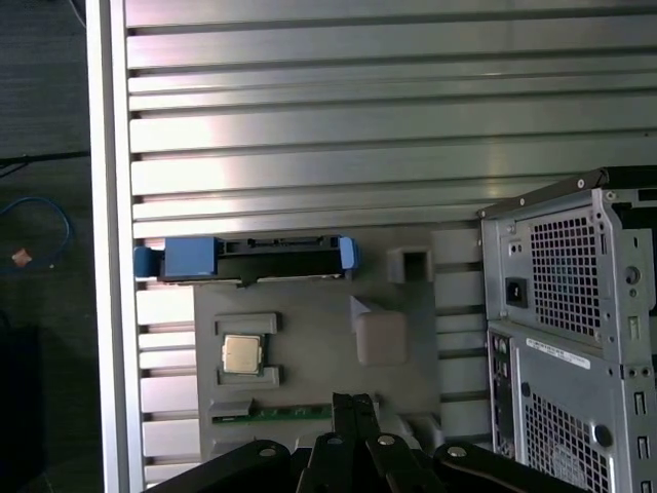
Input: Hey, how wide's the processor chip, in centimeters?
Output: 3.3
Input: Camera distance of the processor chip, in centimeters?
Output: 35.0
